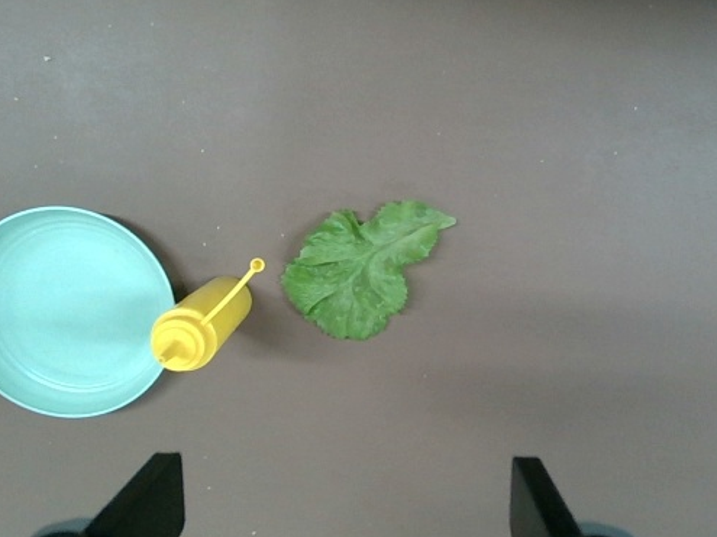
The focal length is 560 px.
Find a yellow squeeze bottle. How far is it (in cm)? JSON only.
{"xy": [187, 336], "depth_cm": 38.9}
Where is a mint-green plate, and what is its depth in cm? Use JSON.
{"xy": [61, 293], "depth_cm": 52.4}
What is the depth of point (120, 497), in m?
0.125
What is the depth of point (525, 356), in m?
0.566
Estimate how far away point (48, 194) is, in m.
0.515
